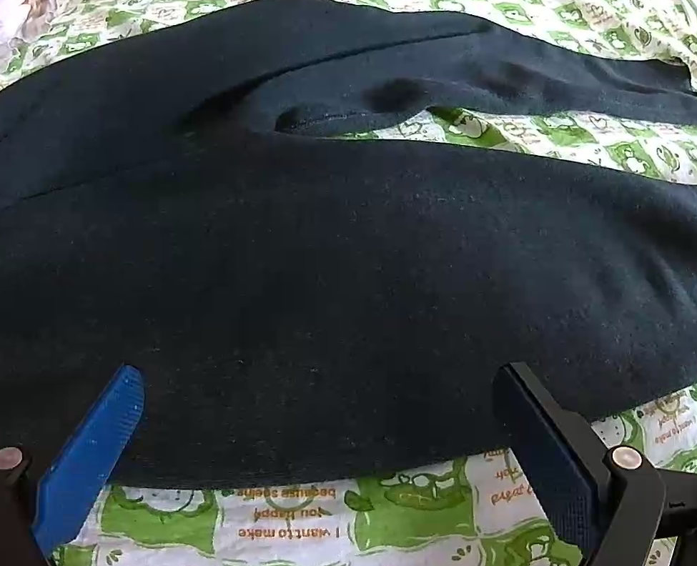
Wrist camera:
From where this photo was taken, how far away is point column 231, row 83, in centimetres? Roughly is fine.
Its depth is about 22 cm.
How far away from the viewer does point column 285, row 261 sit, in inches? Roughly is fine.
Around 7 in.
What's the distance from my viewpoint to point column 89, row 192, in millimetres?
I'd say 185 mm.
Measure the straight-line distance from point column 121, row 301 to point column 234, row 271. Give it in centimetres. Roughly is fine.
Approximately 5 cm.
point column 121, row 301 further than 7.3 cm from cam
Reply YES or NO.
YES.
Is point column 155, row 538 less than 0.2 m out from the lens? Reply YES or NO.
YES.
